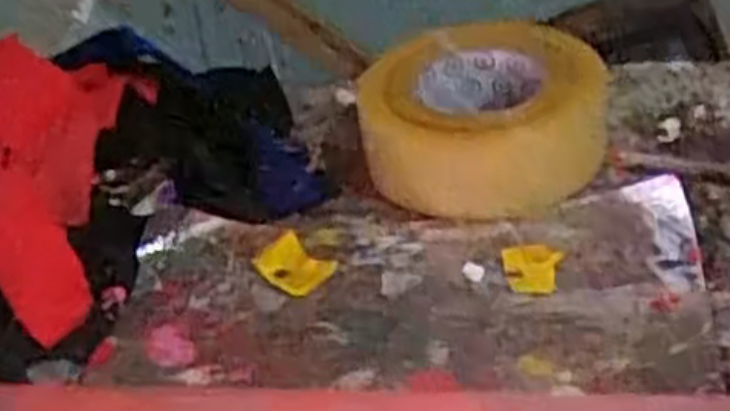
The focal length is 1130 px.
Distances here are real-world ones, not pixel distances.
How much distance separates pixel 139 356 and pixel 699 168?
0.330 meters

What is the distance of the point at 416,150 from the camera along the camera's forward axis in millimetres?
632

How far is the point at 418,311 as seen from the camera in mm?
577

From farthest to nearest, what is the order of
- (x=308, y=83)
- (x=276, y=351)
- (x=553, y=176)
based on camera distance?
(x=308, y=83)
(x=553, y=176)
(x=276, y=351)

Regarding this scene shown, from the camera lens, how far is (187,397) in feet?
1.381

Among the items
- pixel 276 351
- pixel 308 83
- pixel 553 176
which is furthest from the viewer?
pixel 308 83

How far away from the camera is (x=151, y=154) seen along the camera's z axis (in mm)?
661

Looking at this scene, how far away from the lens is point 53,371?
58.3cm

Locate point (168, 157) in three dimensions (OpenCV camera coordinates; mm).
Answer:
(-113, -28, 665)

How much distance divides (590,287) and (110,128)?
283 millimetres

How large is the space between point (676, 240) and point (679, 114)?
0.442 feet

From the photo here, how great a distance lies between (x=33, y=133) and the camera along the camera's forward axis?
25.02 inches

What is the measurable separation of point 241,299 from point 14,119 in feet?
0.529

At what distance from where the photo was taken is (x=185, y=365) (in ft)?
1.862

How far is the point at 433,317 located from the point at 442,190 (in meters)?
0.101

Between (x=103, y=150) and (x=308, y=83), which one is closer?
(x=103, y=150)

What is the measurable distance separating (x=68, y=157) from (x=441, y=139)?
20.7cm

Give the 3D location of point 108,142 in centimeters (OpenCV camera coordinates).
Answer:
(-14.4, -3.6, 65.2)

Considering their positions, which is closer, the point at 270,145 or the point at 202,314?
the point at 202,314

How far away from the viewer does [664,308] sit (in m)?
0.555

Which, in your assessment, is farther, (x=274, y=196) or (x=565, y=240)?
(x=274, y=196)

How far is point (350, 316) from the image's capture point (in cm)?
58.4

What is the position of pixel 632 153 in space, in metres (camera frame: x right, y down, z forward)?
(0.158, -0.031, 0.655)
